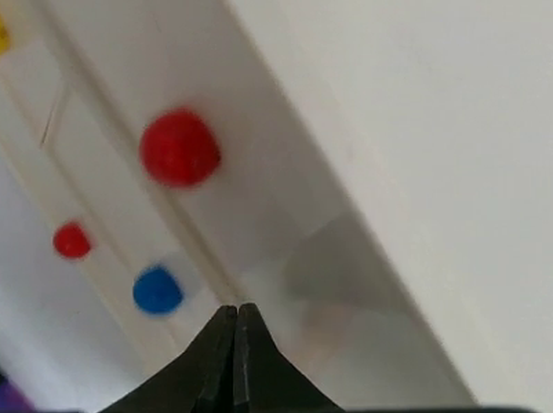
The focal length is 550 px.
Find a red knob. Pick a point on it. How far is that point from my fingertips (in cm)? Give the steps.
Where the fingertips would meet: at (238, 316), depth ~ 14.9 cm
Red knob: at (179, 153), depth ~ 12.3 cm
Ahead = object depth - fingertip depth = 12.3 - 14.9 = -2.6 cm
Right of the fingertips ~ -1.2 cm
Down from the fingertips ~ -4.0 cm
Distance = sqrt(ahead**2 + right**2 + down**2) = sqrt((-2.6)**2 + (-1.2)**2 + (-4.0)**2) = 4.9 cm
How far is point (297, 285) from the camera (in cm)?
13.2
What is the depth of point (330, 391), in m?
0.150
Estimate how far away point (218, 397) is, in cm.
8.7
